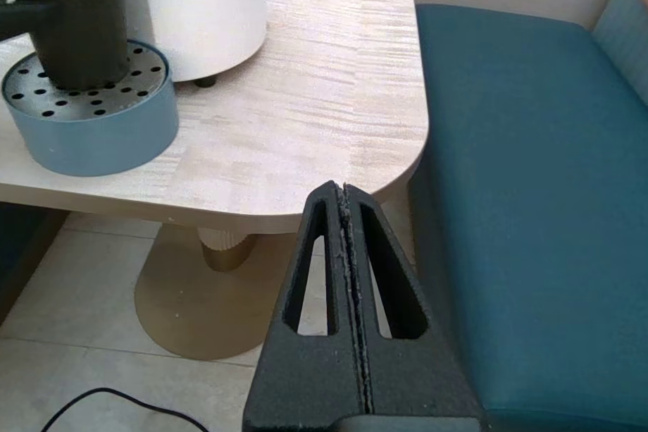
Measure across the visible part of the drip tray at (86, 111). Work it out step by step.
Physical span ≈ 11.5 cm
Opposite edges: (14, 123), (176, 98)
Span in the image = sqrt((176 - 14)^2 + (123 - 98)^2) = 164 px
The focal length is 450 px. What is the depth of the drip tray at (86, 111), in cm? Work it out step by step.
Depth = focal length * physical span / span in the image = 450 * 11.5 / 164 = 31.6 cm
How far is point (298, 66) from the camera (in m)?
0.46
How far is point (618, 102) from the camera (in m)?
1.00
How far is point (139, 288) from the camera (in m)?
1.10
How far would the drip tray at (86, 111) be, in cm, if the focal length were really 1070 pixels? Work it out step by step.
Depth = focal length * physical span / span in the image = 1070 * 11.5 / 164 = 75.0 cm
